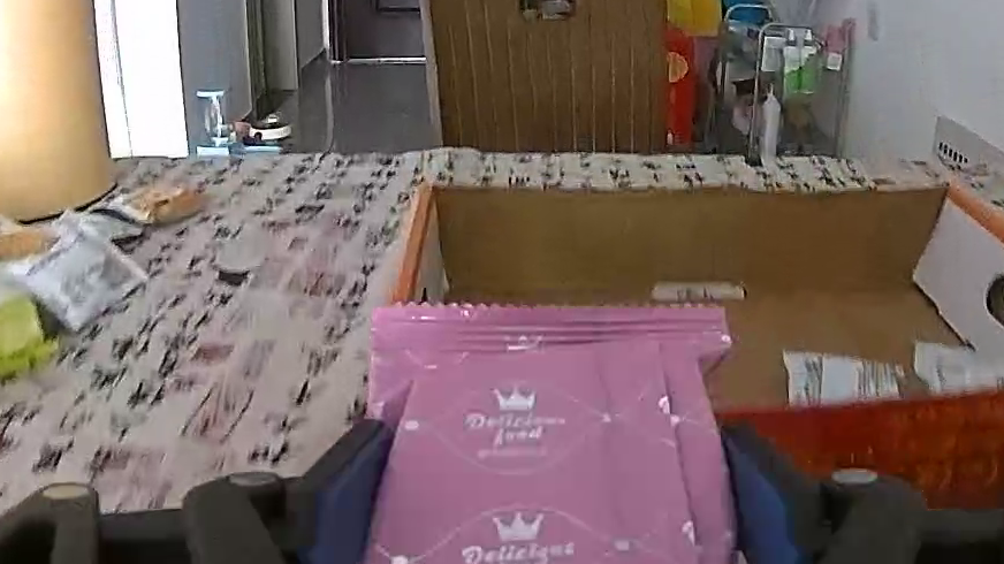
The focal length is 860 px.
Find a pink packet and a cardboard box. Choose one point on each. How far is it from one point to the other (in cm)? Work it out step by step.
Pink packet: at (546, 473), depth ~ 12.9 cm
Cardboard box: at (932, 439), depth ~ 29.8 cm
Gap across the image ~ 14.9 cm
Depth gap = 29.8 - 12.9 = 16.9 cm
Straight-line distance = sqrt(gap across the image**2 + depth gap**2) = sqrt(14.9**2 + 16.9**2) = 22.5 cm
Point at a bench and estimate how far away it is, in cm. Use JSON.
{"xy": [206, 381], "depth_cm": 40.9}
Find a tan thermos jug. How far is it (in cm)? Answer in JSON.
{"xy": [22, 24], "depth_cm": 55.5}
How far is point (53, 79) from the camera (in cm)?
58.5
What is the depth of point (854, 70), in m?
2.10
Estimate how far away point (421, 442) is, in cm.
13.5
